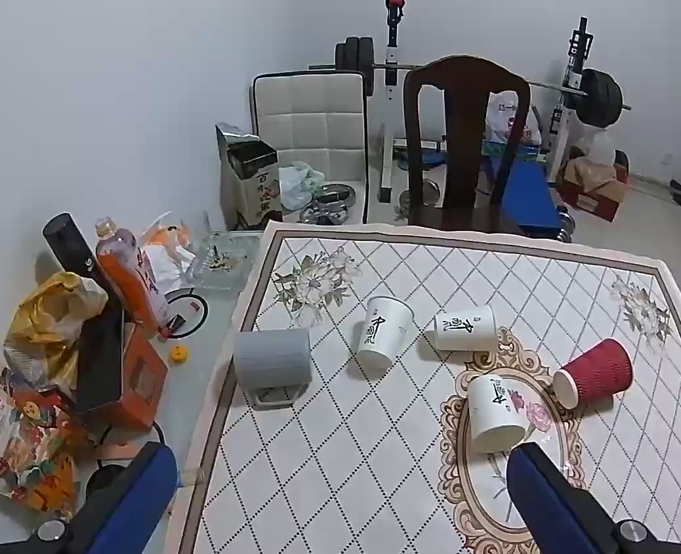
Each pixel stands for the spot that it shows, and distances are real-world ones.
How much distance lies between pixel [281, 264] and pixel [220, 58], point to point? 0.796 m
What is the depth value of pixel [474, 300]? 0.677 m
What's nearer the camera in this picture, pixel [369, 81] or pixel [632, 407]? pixel [632, 407]
